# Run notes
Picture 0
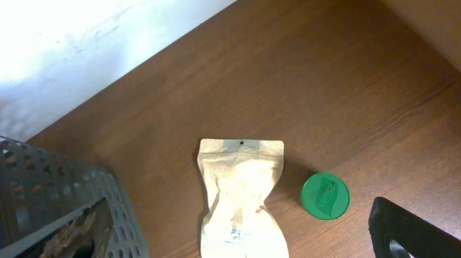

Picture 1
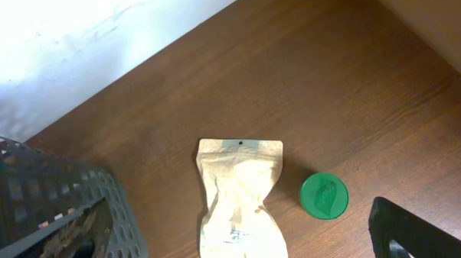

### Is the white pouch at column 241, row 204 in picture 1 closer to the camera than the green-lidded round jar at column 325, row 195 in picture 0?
no

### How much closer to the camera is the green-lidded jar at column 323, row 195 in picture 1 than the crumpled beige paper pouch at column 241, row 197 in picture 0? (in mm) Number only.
61

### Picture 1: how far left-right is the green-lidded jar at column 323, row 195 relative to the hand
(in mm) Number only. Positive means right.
113

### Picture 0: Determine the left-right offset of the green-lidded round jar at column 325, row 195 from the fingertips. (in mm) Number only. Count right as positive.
115

